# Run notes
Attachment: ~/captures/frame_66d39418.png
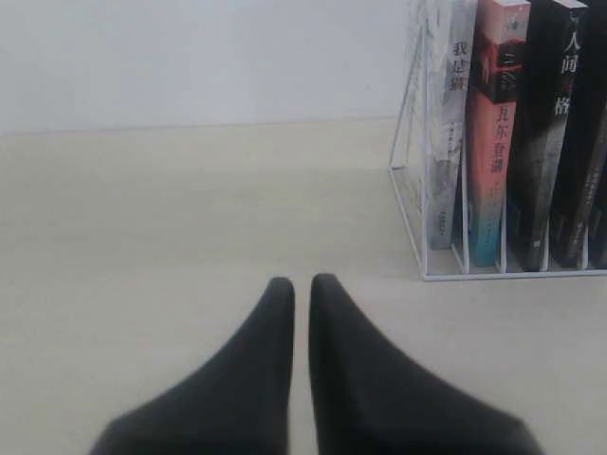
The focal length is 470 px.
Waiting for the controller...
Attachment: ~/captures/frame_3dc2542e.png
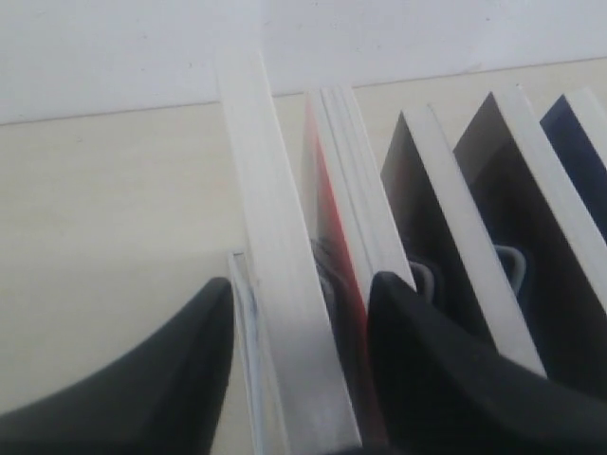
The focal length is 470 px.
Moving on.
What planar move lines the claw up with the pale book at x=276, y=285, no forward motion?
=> 0.9 centimetres to the left and 0.4 centimetres up
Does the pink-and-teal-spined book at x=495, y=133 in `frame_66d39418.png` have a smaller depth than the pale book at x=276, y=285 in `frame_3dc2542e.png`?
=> no
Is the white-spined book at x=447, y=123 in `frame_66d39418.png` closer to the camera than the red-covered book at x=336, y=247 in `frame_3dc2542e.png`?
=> no
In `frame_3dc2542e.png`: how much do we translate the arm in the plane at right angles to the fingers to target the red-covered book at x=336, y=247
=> 1.0 centimetres to the right and 0.7 centimetres up
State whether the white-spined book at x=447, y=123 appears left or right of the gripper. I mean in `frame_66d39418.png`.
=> right
